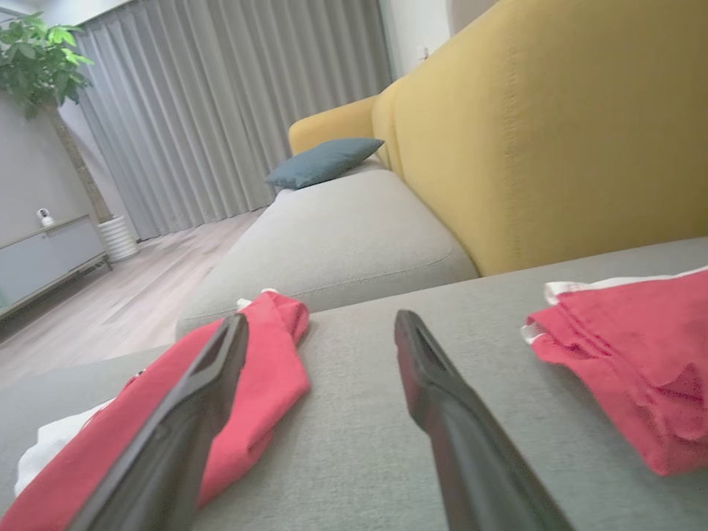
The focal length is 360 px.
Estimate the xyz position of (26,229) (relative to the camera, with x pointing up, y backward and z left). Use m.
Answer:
(0.283, -2.492, 2.473)

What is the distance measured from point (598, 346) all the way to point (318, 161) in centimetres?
159.1

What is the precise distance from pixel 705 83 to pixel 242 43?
3677 mm

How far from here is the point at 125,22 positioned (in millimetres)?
3238

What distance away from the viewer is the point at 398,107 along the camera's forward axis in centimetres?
132.9

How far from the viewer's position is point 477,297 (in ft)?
1.240

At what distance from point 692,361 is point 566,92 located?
0.380 meters

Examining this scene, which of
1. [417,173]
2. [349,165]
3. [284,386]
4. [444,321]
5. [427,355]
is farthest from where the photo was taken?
[349,165]

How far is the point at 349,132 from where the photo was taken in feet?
8.921

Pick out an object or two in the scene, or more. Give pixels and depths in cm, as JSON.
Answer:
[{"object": "garment", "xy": [265, 369], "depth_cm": 27.8}, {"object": "yellow backrest", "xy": [566, 125], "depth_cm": 46.9}]

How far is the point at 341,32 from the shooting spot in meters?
3.336

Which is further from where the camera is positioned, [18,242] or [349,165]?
[18,242]

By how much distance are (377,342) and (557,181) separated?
0.336 meters

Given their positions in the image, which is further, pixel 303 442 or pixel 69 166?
pixel 69 166

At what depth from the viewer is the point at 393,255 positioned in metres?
0.629

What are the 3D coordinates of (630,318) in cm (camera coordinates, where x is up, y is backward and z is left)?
(-3.2, -22.4, -16.1)

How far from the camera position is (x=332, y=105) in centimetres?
353.1

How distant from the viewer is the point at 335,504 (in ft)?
0.621
